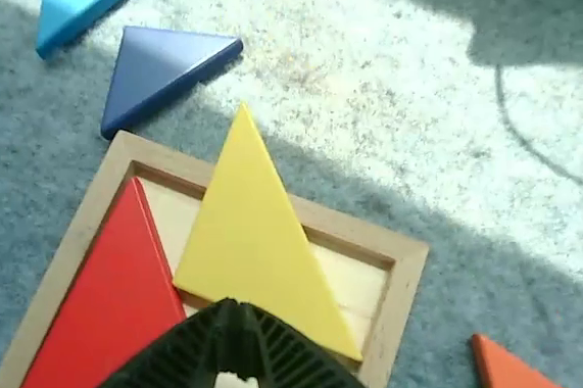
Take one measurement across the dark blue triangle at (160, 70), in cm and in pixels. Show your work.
True size ≈ 3.5 cm
Opposite edges: (132, 26), (178, 98)
Size in the image = √((178 − 132)² + (98 − 26)²) = 85 px
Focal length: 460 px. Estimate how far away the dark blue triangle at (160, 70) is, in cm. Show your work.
Depth = focal length × true size ÷ size in the image = 460 × 3.5 ÷ 85 = 18.9 cm
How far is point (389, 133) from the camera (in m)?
0.182
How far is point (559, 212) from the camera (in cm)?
17.3
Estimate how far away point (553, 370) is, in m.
0.157
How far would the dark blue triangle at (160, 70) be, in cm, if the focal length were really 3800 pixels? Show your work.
Depth = focal length × true size ÷ size in the image = 3800 × 3.5 ÷ 85 = 156.5 cm
